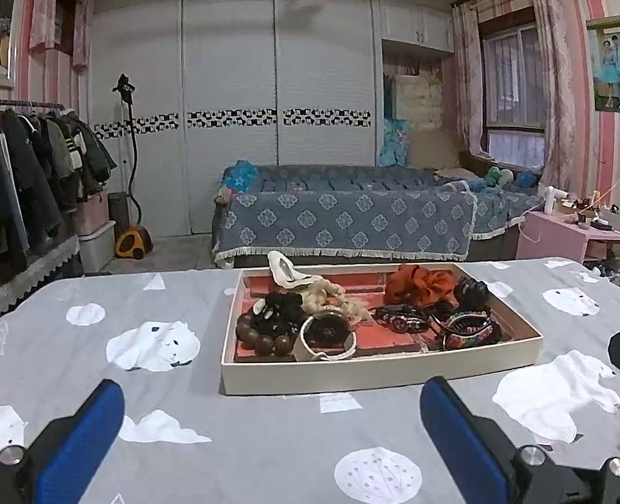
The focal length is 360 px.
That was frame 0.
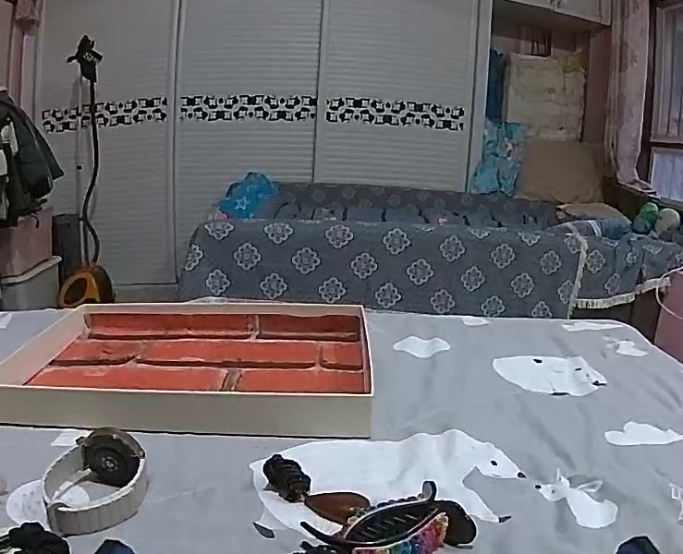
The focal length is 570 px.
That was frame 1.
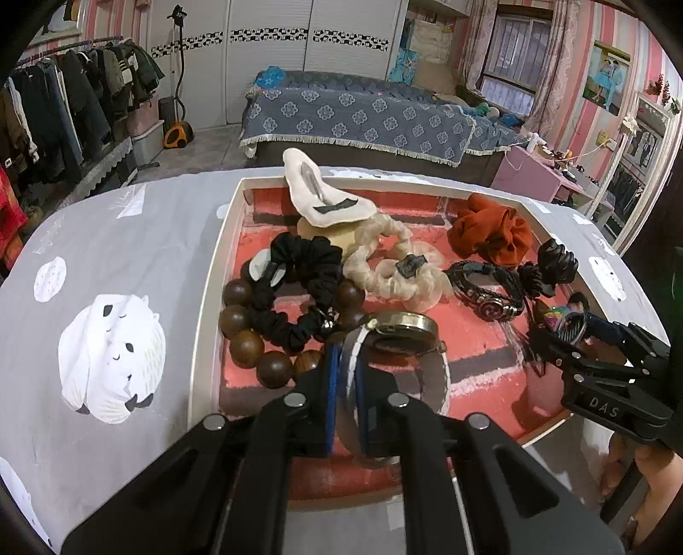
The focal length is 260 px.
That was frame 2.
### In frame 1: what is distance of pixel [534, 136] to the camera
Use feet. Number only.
12.6

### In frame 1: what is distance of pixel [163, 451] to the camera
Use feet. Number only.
1.3

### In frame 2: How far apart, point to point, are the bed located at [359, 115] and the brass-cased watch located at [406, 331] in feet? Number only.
4.5

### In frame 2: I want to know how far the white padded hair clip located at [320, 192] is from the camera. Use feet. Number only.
0.7

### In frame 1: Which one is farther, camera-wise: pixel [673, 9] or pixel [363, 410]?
pixel [673, 9]

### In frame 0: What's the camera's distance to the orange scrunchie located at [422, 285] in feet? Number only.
1.5

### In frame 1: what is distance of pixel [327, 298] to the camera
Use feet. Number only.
5.9

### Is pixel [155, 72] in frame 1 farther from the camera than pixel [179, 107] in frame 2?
Yes

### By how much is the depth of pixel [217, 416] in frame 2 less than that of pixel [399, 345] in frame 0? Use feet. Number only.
1.0

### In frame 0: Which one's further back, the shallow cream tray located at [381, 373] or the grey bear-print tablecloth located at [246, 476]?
shallow cream tray

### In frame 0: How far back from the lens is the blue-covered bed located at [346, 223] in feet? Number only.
5.6

